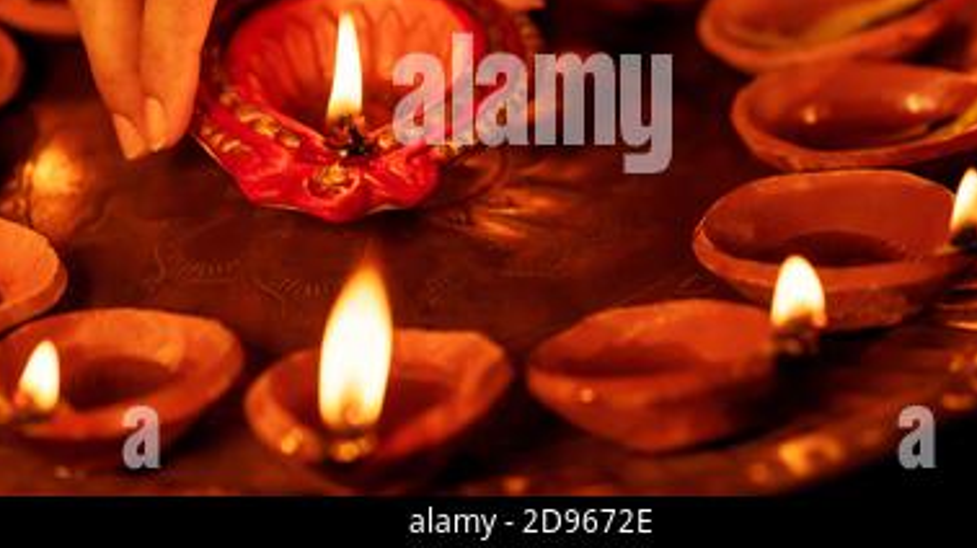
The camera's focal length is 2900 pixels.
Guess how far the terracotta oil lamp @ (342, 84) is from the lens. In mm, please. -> 670mm
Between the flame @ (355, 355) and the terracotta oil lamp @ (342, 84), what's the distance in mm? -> 86mm
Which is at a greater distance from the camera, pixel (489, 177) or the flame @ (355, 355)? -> pixel (489, 177)
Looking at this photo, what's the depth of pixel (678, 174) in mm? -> 713mm
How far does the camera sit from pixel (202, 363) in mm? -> 638mm
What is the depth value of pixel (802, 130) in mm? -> 721mm
